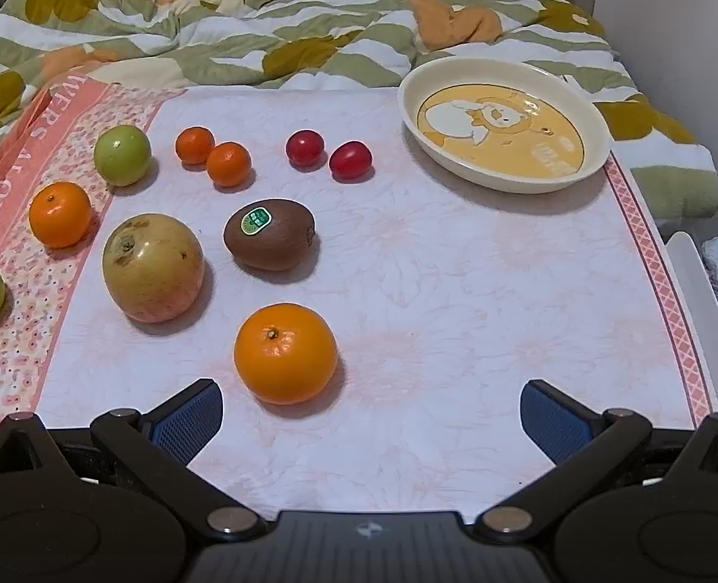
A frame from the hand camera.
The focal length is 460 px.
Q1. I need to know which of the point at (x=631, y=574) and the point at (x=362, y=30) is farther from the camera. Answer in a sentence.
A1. Given the point at (x=631, y=574) and the point at (x=362, y=30), the farther one from the lens is the point at (x=362, y=30).

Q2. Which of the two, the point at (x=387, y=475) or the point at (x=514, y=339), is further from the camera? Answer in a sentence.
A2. Of the pair the point at (x=387, y=475) and the point at (x=514, y=339), the one farther out is the point at (x=514, y=339).

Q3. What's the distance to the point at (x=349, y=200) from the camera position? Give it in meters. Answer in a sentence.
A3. The picture puts the point at (x=349, y=200) at a depth of 0.366 m.

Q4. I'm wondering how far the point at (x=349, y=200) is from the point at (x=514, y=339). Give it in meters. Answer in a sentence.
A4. The distance from the point at (x=514, y=339) to the point at (x=349, y=200) is 0.166 m.

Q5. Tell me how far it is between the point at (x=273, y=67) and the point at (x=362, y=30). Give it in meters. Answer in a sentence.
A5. A straight line from the point at (x=273, y=67) to the point at (x=362, y=30) would be 0.223 m long.

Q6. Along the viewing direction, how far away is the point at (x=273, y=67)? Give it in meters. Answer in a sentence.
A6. The estimated depth of the point at (x=273, y=67) from the camera is 0.787 m.

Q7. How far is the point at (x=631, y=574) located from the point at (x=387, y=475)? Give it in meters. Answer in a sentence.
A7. Between the point at (x=631, y=574) and the point at (x=387, y=475), the distance is 0.220 m.

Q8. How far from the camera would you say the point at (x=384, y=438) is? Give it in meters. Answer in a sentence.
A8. The camera sees the point at (x=384, y=438) at a depth of 0.262 m.

